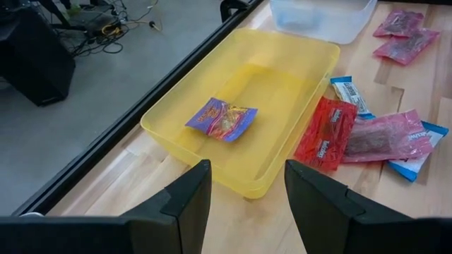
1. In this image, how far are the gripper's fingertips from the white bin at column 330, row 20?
42.1 centimeters
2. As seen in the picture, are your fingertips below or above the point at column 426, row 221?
above
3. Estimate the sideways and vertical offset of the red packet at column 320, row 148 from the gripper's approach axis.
10.8 centimeters right, 6.8 centimeters down
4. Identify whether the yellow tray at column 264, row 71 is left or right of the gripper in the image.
right
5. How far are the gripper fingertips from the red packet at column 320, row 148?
21.2 centimeters
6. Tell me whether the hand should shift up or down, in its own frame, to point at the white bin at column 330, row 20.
up
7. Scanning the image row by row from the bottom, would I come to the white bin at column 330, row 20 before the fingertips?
no
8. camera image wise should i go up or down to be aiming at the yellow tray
up
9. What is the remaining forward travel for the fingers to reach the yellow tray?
33.7 centimeters
